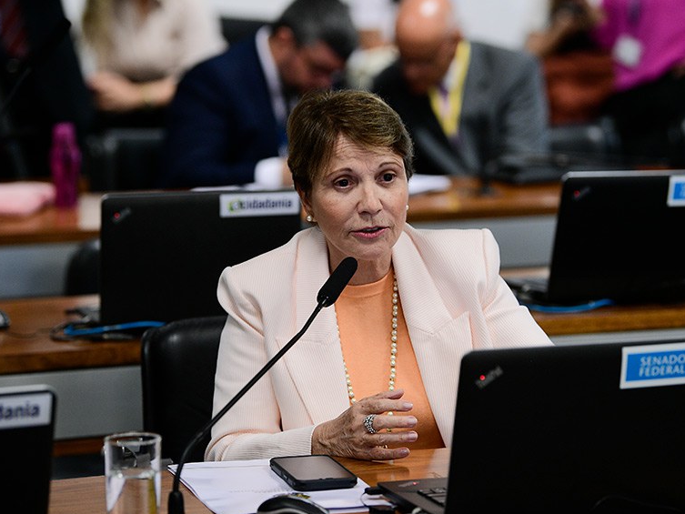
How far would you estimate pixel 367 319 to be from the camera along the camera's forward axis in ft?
13.8

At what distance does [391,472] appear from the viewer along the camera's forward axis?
3439mm

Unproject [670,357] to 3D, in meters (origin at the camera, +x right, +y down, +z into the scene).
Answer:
(0.38, 0.12, 2.82)

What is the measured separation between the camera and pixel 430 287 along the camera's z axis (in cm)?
416

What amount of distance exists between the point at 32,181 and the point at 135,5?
2.03 meters

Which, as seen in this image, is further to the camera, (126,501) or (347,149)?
(347,149)

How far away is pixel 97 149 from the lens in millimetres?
8770

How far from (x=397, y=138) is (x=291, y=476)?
90 centimetres

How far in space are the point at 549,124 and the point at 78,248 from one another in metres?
5.84

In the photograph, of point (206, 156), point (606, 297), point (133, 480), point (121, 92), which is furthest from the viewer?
point (121, 92)

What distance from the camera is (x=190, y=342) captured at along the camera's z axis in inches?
169

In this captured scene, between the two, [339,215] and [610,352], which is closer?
[610,352]

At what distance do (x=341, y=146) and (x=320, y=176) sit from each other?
0.07m

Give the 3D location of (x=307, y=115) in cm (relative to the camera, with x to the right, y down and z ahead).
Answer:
(-6, -24, 411)

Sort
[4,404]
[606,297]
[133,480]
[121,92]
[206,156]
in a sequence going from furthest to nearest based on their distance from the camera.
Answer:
[121,92] > [206,156] > [606,297] > [133,480] > [4,404]

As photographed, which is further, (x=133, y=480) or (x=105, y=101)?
(x=105, y=101)

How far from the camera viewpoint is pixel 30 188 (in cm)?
804

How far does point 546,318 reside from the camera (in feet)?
17.8

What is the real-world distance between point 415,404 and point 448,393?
0.07m

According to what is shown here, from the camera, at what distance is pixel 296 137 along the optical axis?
13.6ft

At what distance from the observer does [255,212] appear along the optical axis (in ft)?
16.9

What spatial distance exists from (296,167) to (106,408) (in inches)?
47.7

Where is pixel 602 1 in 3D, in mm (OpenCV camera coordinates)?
(1323, -1300, 12237)
